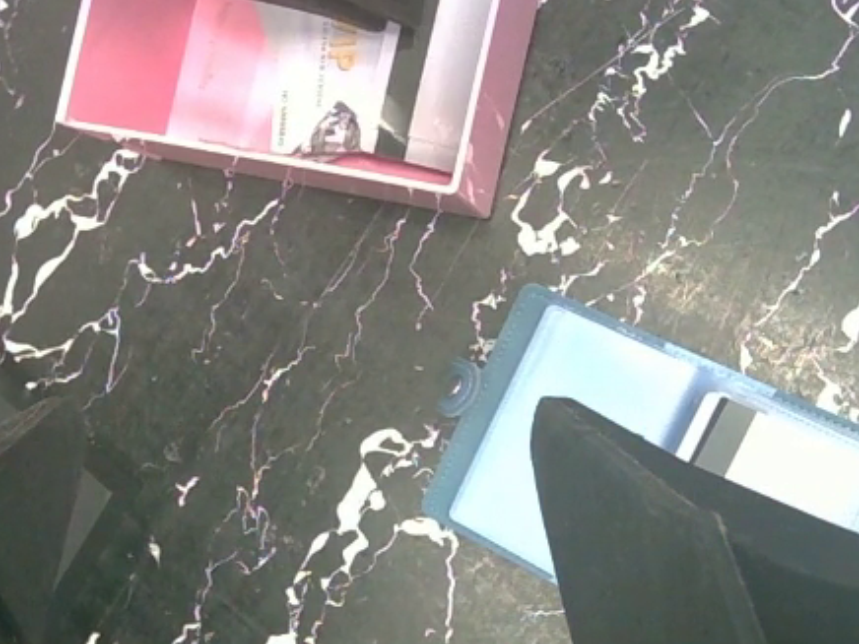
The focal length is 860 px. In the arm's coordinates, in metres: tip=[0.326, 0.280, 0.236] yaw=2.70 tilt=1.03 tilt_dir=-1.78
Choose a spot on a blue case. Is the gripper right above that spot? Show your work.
Blue case: pixel (578, 355)
Spot straight below the gripper: (493, 402)
Gap right in the image ≈ 0.033 m
Gap up in the image ≈ 0.018 m
Image right, in the arm's axes = (cos(yaw), sin(yaw)) = (cos(2.70), sin(2.70)) = (-0.904, 0.427)
Image up, in the arm's axes = (-sin(yaw), cos(yaw)) = (-0.427, -0.904)
Move = gap right × image right + gap up × image up = 0.033 × (-0.904, 0.427) + 0.018 × (-0.427, -0.904) = (-0.038, -0.002) m
Goal = tip + move = (0.326, 0.280) + (-0.038, -0.002) = (0.288, 0.278) m
Distance to move = √((-0.038)² + (-0.002)²) = 0.038 m
Lined up (within 0.02 m)? 0.038 ≥ 0.02, so no
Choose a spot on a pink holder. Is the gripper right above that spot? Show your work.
Pink holder: pixel (160, 97)
Spot straight below the gripper: (493, 402)
Gap right in the image ≈ -0.149 m
Gap up in the image ≈ 0.144 m
Image right, in the arm's axes = (cos(yaw), sin(yaw)) = (cos(2.70), sin(2.70)) = (-0.904, 0.427)
Image up, in the arm's axes = (-sin(yaw), cos(yaw)) = (-0.427, -0.904)
Move = gap right × image right + gap up × image up = -0.149 × (-0.904, 0.427) + 0.144 × (-0.427, -0.904) = (0.073, -0.194) m
Goal = tip + move = (0.326, 0.280) + (0.073, -0.194) = (0.399, 0.086) m
Distance to move = √(0.073² + (-0.194)²) = 0.207 m
Lined up (within 0.02 m)? 0.207 ≥ 0.02, so no
